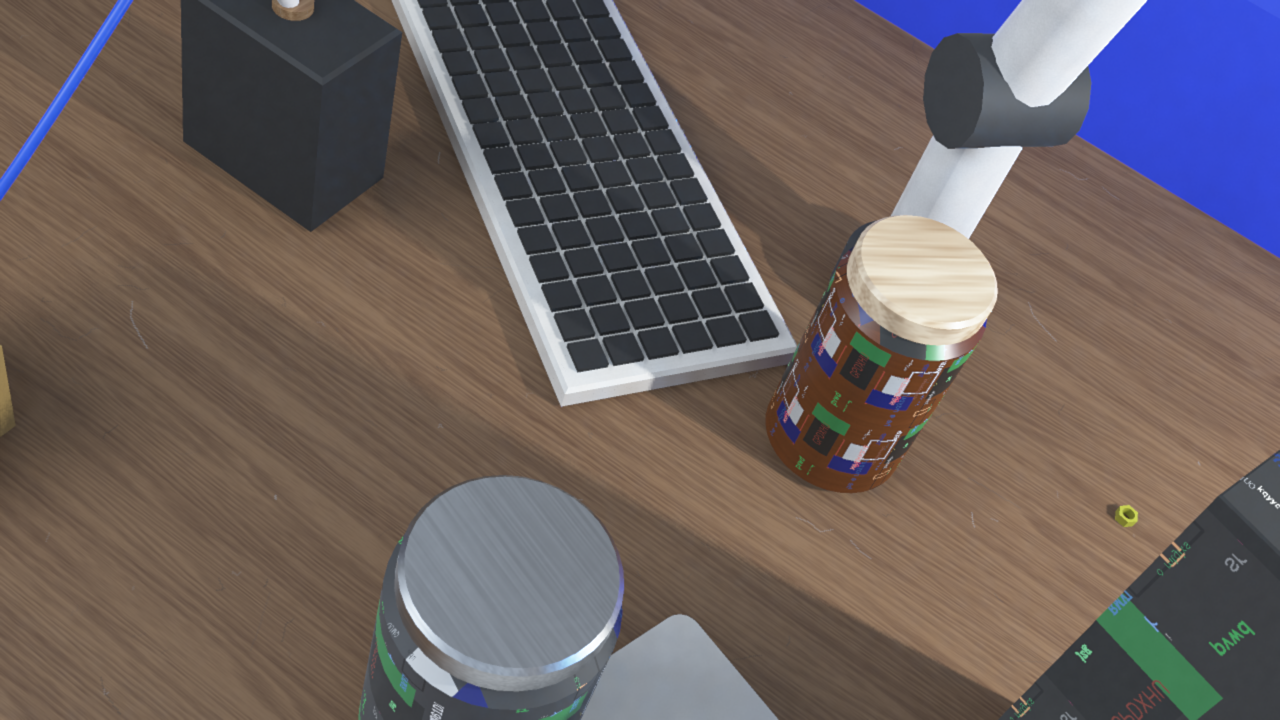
How much jaw opening does the jar at 880,352 require?
6.8 centimeters
Tell me how long the jar at 880,352 is, end to end.
14.1 centimeters
How far is the nut at 1129,513 from the keyboard at 593,197?
32.0 centimeters
Is the jar at 880,352 or the nut at 1129,513 the nearer one?
the jar
